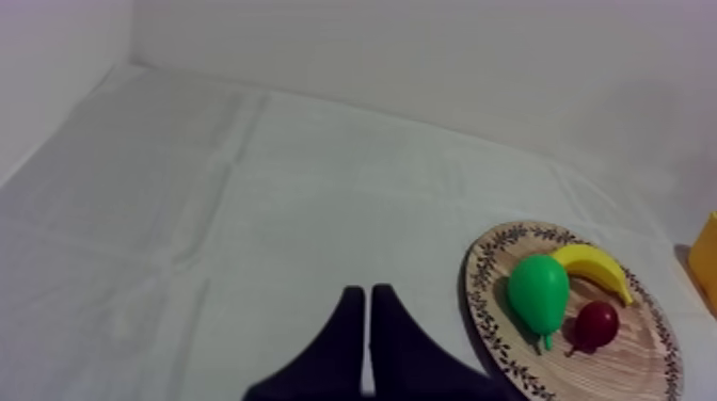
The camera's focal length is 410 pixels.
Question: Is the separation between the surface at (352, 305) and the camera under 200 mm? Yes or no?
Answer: Yes

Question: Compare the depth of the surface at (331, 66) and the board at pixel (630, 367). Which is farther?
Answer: The surface at (331, 66)

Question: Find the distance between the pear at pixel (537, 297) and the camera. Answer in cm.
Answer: Approx. 35.7 cm

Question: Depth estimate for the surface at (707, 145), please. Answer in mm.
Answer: Approx. 740 mm

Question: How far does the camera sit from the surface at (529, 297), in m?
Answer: Approx. 0.363 m

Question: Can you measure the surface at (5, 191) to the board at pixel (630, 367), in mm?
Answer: Approx. 711 mm

